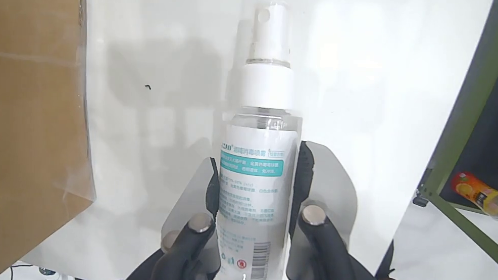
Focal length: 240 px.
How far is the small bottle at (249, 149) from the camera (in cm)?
10.7
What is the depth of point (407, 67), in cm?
13.7
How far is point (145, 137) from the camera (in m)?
0.172
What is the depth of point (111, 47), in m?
0.151
